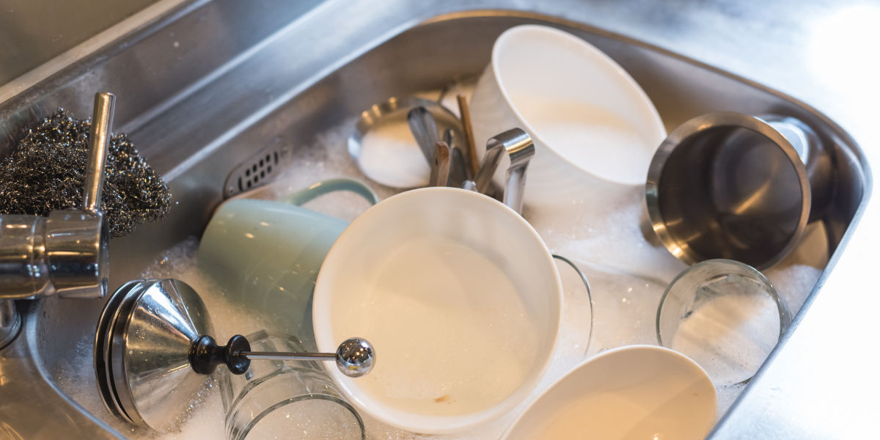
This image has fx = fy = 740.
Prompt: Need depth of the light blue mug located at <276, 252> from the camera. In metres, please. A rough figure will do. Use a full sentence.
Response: The camera is separated from the light blue mug located at <276, 252> by 0.43 m.

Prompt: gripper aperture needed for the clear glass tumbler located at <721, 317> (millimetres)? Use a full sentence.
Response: The clear glass tumbler located at <721, 317> is approximately 74 mm in width.

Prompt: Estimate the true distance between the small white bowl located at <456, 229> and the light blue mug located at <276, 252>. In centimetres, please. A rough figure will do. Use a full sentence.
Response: In the real scene, the small white bowl located at <456, 229> and the light blue mug located at <276, 252> are separated by 11 cm, point to point.

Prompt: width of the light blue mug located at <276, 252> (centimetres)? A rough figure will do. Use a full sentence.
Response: The real width of the light blue mug located at <276, 252> is roughly 10 cm.

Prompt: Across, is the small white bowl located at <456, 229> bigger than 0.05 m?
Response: Yes

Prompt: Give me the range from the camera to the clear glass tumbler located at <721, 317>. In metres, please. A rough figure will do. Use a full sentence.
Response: From the viewpoint of this photo, the clear glass tumbler located at <721, 317> is 0.45 m away.

